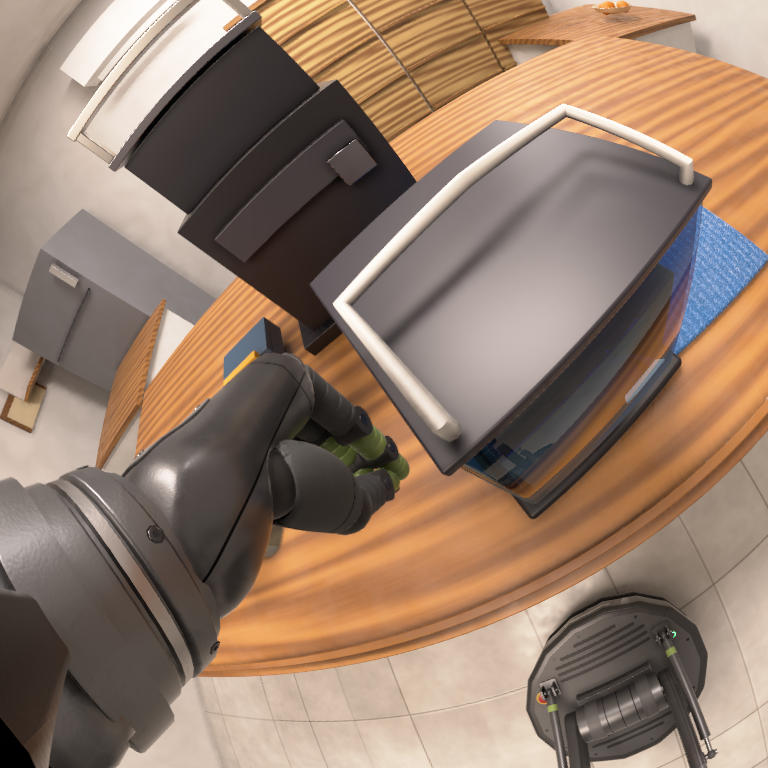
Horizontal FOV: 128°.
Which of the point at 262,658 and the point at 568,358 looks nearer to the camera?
the point at 568,358

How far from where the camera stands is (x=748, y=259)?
0.776 ft

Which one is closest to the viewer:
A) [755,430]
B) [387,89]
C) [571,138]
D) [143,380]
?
[571,138]

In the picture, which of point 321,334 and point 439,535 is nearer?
point 439,535

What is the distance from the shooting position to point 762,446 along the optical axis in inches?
24.80

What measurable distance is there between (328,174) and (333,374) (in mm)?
321

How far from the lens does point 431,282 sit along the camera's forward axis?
0.190 m

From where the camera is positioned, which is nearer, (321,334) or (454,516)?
(454,516)

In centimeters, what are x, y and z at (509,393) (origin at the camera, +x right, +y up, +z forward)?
(5.3, -0.4, 13.7)

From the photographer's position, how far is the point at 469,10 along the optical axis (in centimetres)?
111.6

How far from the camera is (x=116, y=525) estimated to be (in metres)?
0.048

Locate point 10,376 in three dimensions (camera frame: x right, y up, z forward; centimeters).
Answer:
(-288.6, 5.8, 151.9)

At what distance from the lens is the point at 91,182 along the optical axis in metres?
1.606

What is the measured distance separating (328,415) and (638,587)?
119.8 cm

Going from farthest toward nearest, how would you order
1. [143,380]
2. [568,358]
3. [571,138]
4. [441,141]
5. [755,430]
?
[143,380] → [441,141] → [755,430] → [571,138] → [568,358]

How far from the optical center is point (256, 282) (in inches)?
19.63

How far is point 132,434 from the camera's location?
1.412 m

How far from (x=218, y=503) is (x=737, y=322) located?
48.8 cm

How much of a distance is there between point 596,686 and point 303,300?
1.152 meters

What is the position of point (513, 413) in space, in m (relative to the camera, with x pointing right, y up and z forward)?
(0.053, -0.012, 0.135)

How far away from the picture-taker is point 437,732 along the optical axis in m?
0.819

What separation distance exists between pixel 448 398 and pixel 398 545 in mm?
303

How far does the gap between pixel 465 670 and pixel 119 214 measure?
11.464ft
